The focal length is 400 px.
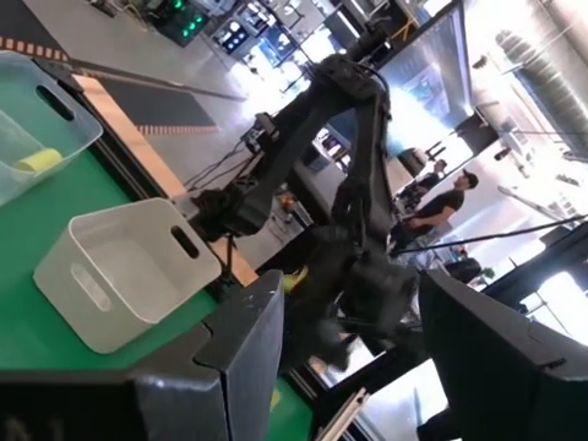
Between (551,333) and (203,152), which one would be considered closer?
(551,333)

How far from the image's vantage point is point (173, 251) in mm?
579

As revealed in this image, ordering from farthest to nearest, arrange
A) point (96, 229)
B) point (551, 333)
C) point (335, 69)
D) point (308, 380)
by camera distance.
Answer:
point (308, 380), point (335, 69), point (96, 229), point (551, 333)

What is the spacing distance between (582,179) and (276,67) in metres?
3.491

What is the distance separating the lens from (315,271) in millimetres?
461

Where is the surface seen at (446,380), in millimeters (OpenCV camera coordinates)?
(34, 35, 85)

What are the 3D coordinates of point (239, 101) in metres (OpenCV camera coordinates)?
(-0.673, -1.485, 4.979)

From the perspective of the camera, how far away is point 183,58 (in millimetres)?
4383

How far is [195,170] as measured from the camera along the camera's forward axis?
2900 millimetres

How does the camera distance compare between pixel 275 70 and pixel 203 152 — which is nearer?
pixel 203 152

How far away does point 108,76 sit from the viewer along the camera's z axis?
2.775m

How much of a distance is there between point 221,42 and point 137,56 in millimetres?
1775

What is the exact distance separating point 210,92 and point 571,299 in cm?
435.9

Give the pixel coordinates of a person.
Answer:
(444, 202)

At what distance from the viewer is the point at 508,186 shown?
13.949 feet

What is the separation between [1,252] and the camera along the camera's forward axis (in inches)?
16.61

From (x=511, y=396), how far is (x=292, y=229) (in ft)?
11.092

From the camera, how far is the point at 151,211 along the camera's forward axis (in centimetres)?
56.1
